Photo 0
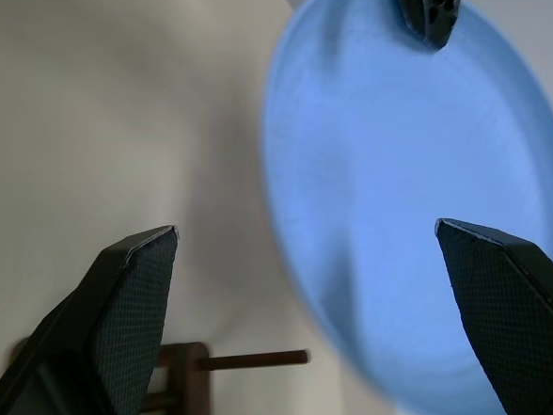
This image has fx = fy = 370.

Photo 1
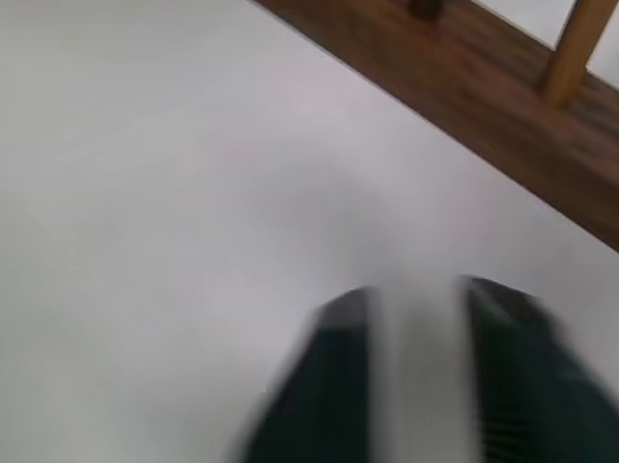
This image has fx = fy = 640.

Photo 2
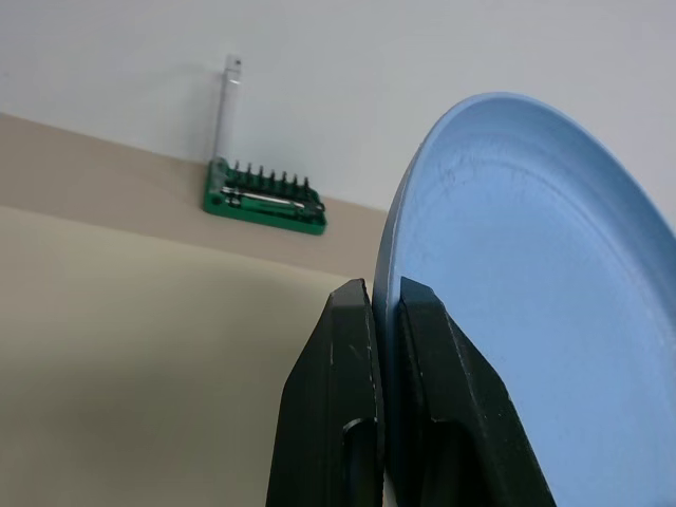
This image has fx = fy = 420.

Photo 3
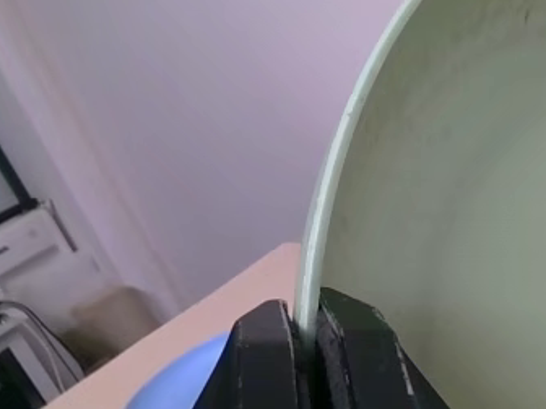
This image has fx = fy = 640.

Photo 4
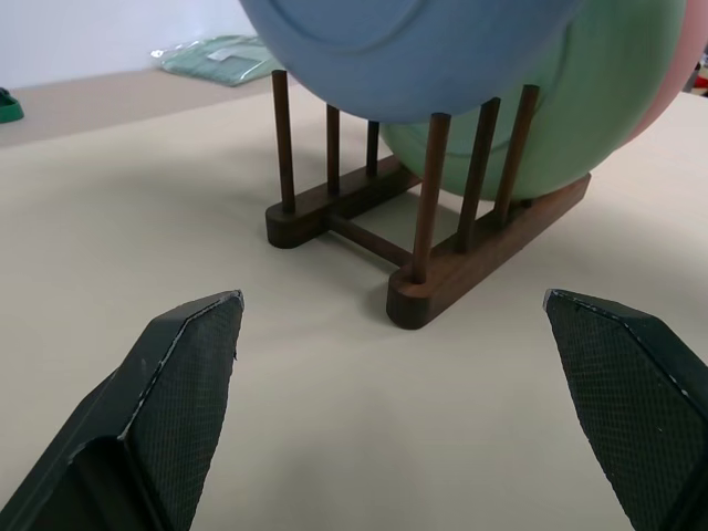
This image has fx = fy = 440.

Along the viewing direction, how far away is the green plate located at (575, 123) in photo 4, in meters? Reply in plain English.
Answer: The distance from the camera to the green plate located at (575, 123) in photo 4 is 0.213 m.
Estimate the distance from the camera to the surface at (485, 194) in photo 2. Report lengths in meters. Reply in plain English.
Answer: The depth of the surface at (485, 194) in photo 2 is 0.156 m.
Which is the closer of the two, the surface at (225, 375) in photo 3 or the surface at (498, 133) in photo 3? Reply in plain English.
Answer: Of the surface at (225, 375) in photo 3 and the surface at (498, 133) in photo 3, the one in front from the camera's view is the surface at (225, 375) in photo 3.
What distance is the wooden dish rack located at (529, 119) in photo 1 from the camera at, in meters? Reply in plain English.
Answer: The camera sees the wooden dish rack located at (529, 119) in photo 1 at a depth of 0.139 m.
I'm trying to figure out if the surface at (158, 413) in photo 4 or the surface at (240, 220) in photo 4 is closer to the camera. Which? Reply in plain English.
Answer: Of the surface at (158, 413) in photo 4 and the surface at (240, 220) in photo 4, the one in front from the camera's view is the surface at (158, 413) in photo 4.
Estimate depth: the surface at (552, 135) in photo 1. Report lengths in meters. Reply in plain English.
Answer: From where the picture was taken, the surface at (552, 135) in photo 1 is about 0.137 m away.
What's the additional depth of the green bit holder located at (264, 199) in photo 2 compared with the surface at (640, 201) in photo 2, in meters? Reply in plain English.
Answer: The depth gap between the surface at (640, 201) in photo 2 and the farther green bit holder located at (264, 199) in photo 2 is 0.338 m.
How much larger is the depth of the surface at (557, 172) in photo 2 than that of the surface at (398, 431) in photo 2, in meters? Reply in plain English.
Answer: The front-to-back separation from the surface at (398, 431) in photo 2 back to the surface at (557, 172) in photo 2 is 0.115 m.
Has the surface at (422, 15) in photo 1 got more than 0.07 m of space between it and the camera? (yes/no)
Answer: Yes.
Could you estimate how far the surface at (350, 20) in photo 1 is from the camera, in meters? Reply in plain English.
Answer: Along the camera's viewing axis, the surface at (350, 20) in photo 1 is 0.161 m out.
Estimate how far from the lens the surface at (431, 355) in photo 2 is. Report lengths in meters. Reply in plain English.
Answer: The distance from the camera to the surface at (431, 355) in photo 2 comes out to 0.067 m.
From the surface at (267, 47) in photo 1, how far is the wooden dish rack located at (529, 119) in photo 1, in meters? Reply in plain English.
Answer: The actual distance between the surface at (267, 47) in photo 1 and the wooden dish rack located at (529, 119) in photo 1 is close to 0.075 m.
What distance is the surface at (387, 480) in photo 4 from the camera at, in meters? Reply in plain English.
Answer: From where the picture was taken, the surface at (387, 480) in photo 4 is about 0.141 m away.
